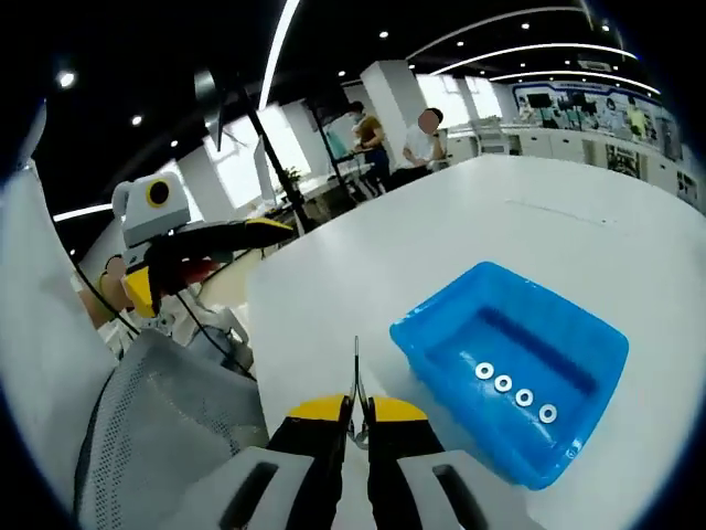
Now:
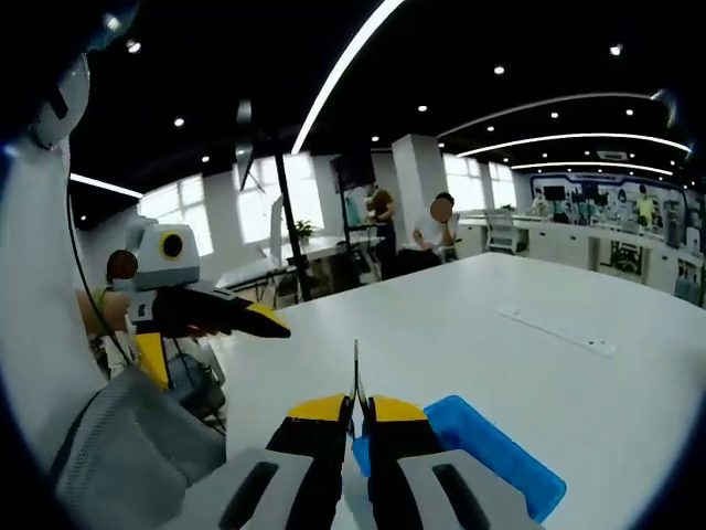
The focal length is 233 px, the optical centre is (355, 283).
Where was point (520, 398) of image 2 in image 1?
[547, 272]
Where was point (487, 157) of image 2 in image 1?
[462, 72]
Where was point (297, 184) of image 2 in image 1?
[274, 135]
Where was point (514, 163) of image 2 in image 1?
[492, 75]
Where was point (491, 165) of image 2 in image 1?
[468, 78]
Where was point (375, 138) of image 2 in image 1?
[342, 73]
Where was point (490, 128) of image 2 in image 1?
[459, 43]
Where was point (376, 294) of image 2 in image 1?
[377, 208]
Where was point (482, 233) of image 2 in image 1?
[472, 144]
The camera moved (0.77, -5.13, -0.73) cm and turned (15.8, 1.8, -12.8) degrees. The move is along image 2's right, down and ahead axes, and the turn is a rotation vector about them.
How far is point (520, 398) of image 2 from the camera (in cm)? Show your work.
Same point in image 1: (547, 272)
Lens distortion: too large to triangulate
Estimated depth ≈ 22.4 cm
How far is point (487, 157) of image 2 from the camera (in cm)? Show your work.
Same point in image 1: (462, 72)
Lens distortion: too large to triangulate
Estimated depth ≈ 475.5 cm
